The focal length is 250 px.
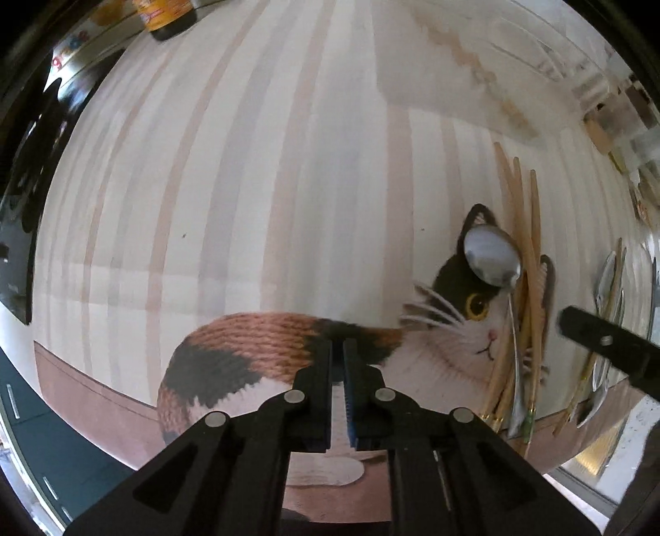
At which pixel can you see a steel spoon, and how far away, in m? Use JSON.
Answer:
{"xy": [493, 257], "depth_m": 0.119}

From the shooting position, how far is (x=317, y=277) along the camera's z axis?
126 mm

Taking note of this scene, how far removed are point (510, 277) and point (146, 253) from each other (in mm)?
215

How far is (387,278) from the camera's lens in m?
0.126

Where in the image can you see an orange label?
(169, 16)

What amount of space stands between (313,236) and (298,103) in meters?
0.093

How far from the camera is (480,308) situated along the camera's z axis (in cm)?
12.6

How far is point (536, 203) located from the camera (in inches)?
5.21

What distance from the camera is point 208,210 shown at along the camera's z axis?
0.127 metres

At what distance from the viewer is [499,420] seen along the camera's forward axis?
0.384 ft

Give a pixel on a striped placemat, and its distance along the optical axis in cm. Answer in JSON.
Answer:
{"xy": [247, 185], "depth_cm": 12.9}

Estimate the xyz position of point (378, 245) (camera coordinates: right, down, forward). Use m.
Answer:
(0.024, -0.018, 0.128)

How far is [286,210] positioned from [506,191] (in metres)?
0.142

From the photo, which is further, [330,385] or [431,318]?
[431,318]

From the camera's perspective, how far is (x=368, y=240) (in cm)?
12.8

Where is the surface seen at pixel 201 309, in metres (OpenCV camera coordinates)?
(-0.071, 0.016, 0.123)

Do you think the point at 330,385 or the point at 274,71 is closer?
the point at 330,385

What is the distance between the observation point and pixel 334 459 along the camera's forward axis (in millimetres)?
118

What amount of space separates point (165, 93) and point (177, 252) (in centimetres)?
15.2
